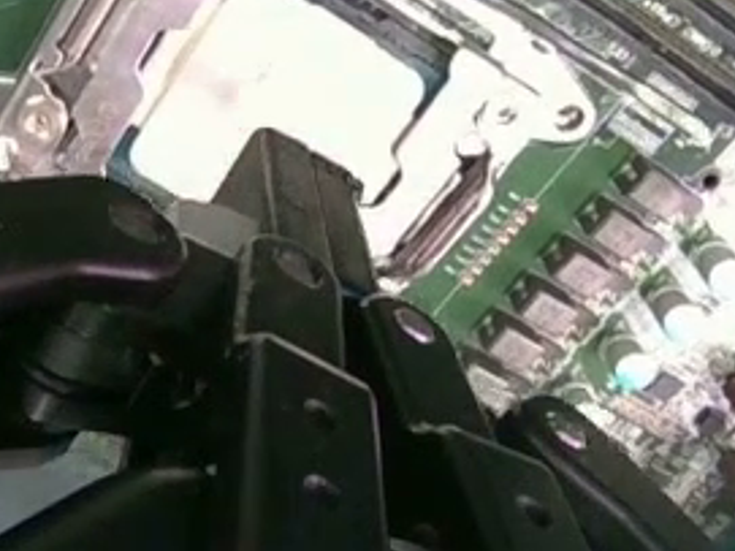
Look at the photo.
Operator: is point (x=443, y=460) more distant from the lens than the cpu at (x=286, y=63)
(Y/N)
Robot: N
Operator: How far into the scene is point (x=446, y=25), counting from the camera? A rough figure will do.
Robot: Approximately 190 mm
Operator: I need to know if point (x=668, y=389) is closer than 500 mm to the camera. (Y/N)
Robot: Y
